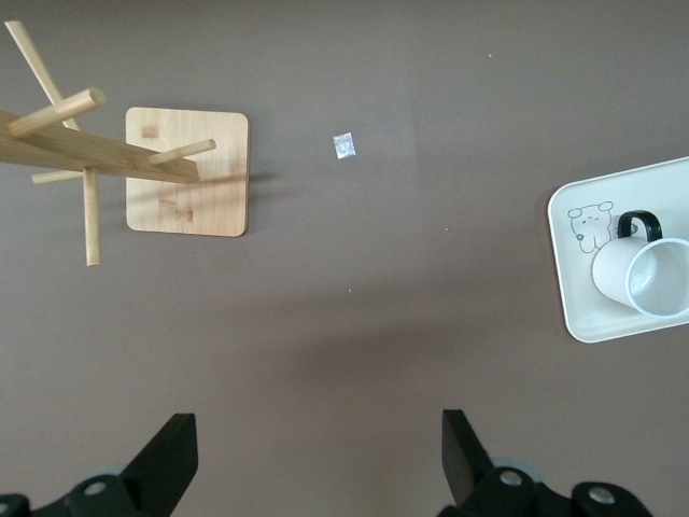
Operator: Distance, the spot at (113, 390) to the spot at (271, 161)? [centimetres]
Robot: 39.9
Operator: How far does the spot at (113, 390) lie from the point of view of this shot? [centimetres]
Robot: 59.6
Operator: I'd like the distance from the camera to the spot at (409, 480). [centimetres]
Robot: 60.3
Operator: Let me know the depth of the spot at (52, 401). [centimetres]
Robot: 60.1
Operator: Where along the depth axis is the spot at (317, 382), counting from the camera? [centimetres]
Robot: 58.7
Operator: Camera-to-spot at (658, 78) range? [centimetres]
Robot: 52.3
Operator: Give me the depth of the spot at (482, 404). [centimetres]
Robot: 58.5
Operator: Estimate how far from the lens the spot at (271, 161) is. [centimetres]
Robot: 54.8
